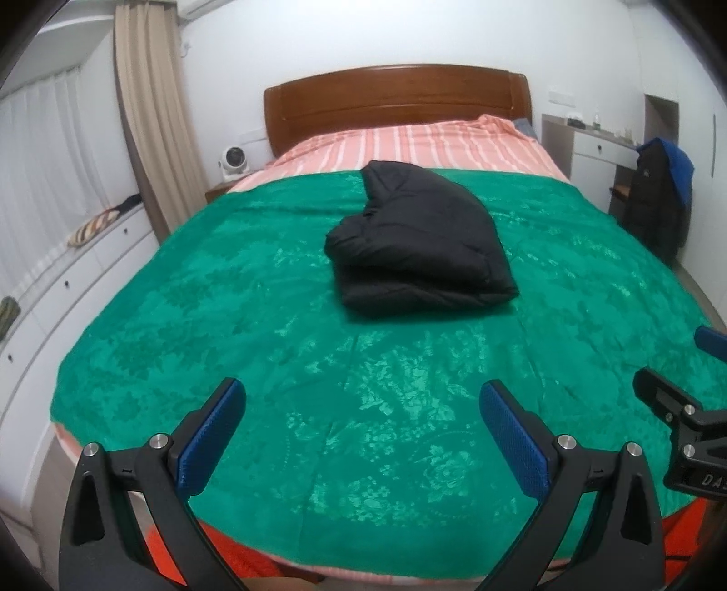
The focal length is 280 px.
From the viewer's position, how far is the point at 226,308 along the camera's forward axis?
46.3 cm

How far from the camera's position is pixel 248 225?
74.2 cm

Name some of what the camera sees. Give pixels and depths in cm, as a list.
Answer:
- green bedspread (281, 346): 38.2 cm
- black puffy jacket (420, 246): 38.0 cm
- wooden headboard (395, 97): 143.3 cm

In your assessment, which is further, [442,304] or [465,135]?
[465,135]

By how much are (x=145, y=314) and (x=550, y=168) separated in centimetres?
172.3

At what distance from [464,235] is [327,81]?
1.704 meters

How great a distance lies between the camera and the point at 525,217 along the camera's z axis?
62.3cm

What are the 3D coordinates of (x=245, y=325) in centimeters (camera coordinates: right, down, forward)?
(-18.7, 4.4, 42.4)

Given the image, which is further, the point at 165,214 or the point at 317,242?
the point at 165,214

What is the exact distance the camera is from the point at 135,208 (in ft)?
4.708

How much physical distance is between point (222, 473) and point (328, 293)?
12.63 inches

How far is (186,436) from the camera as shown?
6.8 centimetres

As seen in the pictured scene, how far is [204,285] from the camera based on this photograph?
0.531 meters

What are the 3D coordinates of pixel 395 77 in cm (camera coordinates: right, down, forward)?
(22.0, -139.9, 136.1)

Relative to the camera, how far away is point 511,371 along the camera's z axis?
30.8cm

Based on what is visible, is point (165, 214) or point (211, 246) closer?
point (211, 246)

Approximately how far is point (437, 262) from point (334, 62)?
72.88 inches

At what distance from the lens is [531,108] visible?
128.8 centimetres
